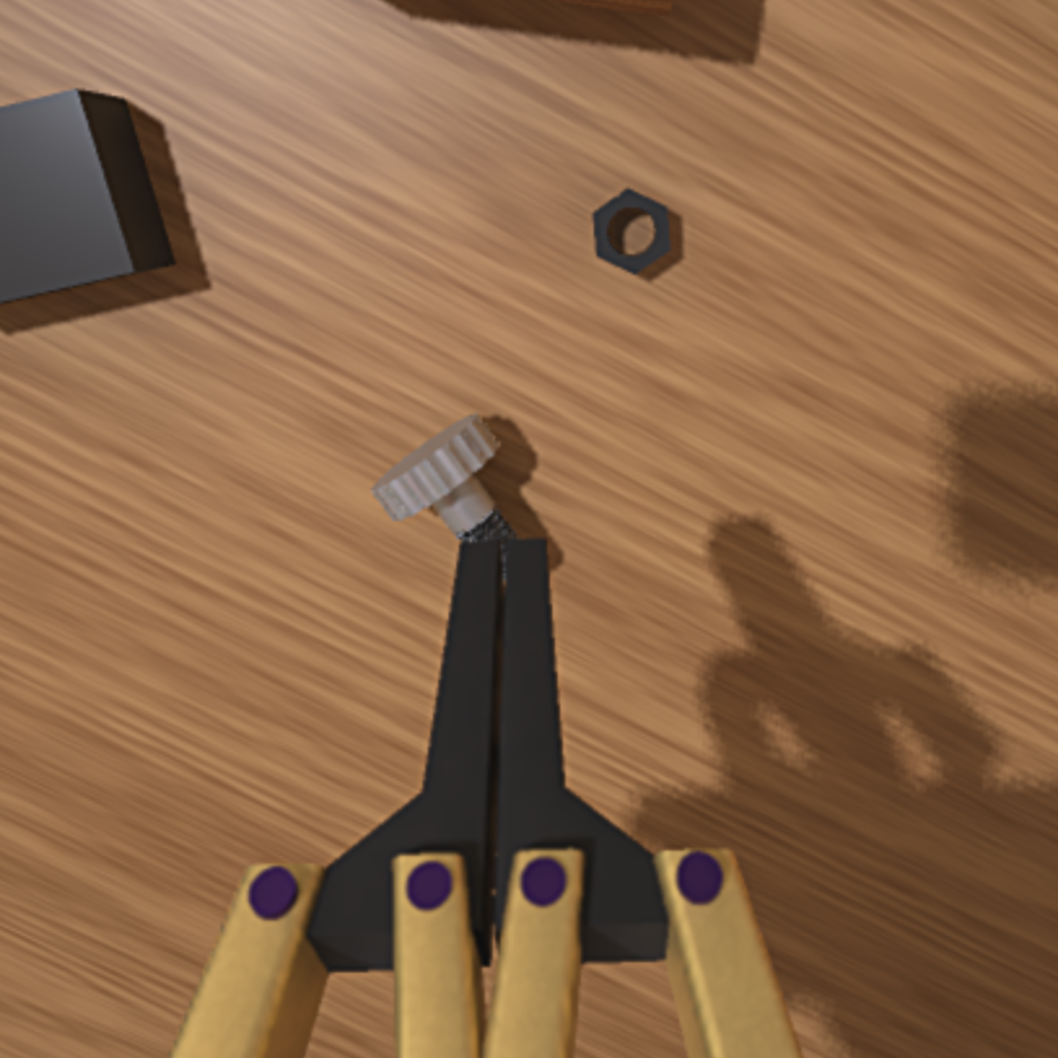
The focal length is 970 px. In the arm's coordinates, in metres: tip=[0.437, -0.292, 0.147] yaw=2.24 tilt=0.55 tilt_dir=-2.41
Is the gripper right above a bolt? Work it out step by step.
Bolt: at (449, 483)
Spot straight below the gripper: (548, 408)
Gap right in the image ~ -0.020 m
Gap up in the image ~ -0.009 m
Image right, in the arm's axes = (cos(yaw), sin(yaw)) = (cos(2.24), sin(2.24)) = (-0.620, 0.784)
Image up, in the arm's axes = (-sin(yaw), cos(yaw)) = (-0.784, -0.620)
Move = gap right * image right + gap up * image up = -0.020 * (-0.620, 0.784) + (-0.009) * (-0.784, -0.620) = (0.019, -0.010) m
Target = tip + move = (0.437, -0.292) + (0.019, -0.010) = (0.456, -0.302) m
Distance to move = sqrt(0.019**2 + (-0.010)**2) = 0.021 m
Lined up (within 0.02 m)? 0.021 >= 0.02, so no
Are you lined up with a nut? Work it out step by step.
Nut: at (649, 250)
Spot straight below the gripper: (548, 408)
Gap right in the image ~ 0.024 m
Gap up in the image ~ 0.036 m
Image right, in the arm's axes = (cos(yaw), sin(yaw)) = (cos(2.24), sin(2.24)) = (-0.620, 0.784)
Image up, in the arm's axes = (-sin(yaw), cos(yaw)) = (-0.784, -0.620)
Move = gap right * image right + gap up * image up = 0.024 * (-0.620, 0.784) + 0.036 * (-0.784, -0.620) = (-0.043, -0.004) m
Target = tip + move = (0.437, -0.292) + (-0.043, -0.004) = (0.394, -0.296) m
Distance to move = sqrt((-0.043)**2 + (-0.004)**2) = 0.043 m
Lined up (within 0.02 m)? 0.043 >= 0.02, so no
